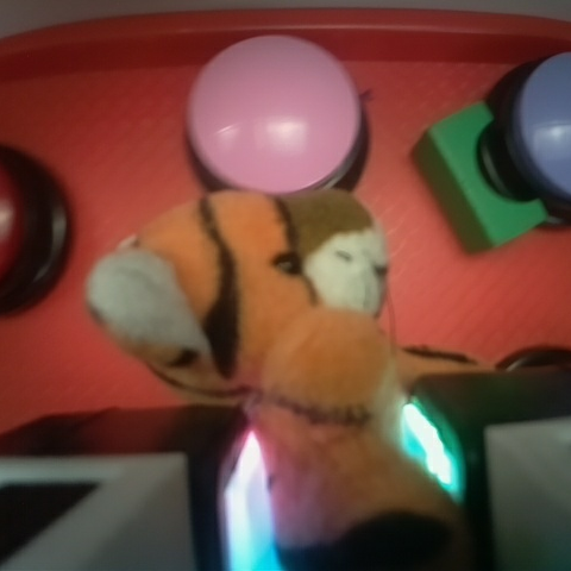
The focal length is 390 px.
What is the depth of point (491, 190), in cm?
17.1
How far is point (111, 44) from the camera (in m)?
0.176
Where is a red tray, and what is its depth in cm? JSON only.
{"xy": [88, 95], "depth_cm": 18.8}
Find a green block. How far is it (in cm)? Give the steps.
Location: (488, 219)
Edge pixels: (443, 120), (510, 239)
Apparent span = √((510 − 443)² + (239 − 120)²) = 137 px
Real span ≈ 6.1 cm
Distance from the camera = focal length × real span / apparent span = 390 × 6.1 / 137 = 17.4 cm
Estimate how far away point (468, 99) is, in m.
0.202
